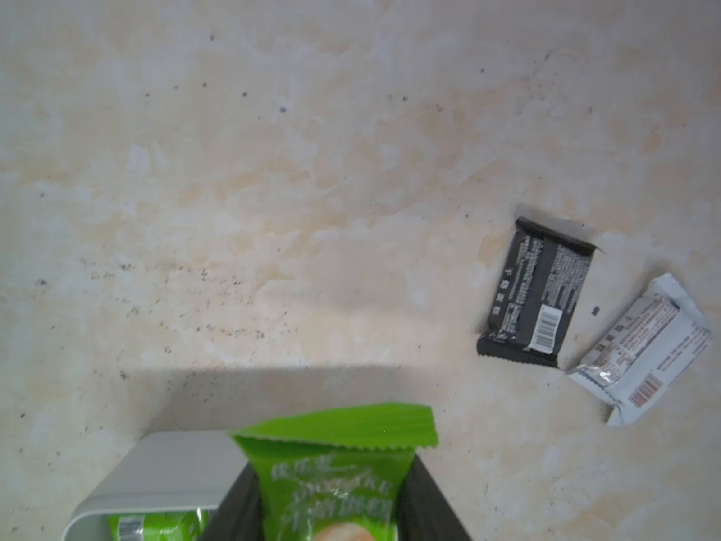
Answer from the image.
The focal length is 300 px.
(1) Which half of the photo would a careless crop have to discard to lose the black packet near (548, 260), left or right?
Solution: Right
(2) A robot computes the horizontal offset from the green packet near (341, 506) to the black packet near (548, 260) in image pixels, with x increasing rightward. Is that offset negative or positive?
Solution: Positive
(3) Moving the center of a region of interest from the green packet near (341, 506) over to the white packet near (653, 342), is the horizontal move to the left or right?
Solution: Right
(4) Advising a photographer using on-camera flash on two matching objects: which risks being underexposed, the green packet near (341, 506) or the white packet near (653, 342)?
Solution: The white packet
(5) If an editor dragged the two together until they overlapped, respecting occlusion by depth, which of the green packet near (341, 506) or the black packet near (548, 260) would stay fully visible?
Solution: The green packet
